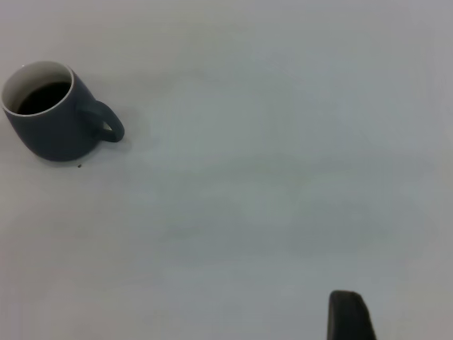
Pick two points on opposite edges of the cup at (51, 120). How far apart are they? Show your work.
Real span: about 9.1 cm
Opposite edges: (26, 146), (86, 87)
Span in the image = sqrt((86 - 26)^2 + (146 - 87)^2) = 84 px
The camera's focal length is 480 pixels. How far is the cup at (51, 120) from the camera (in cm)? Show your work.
Distance = focal length * real span / span in the image = 480 * 9.1 / 84 = 52.0 cm
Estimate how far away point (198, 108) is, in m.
0.59
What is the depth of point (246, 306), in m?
0.47
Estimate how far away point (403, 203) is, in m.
0.52
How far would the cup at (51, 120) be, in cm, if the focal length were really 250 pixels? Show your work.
Distance = focal length * real span / span in the image = 250 * 9.1 / 84 = 27.1 cm
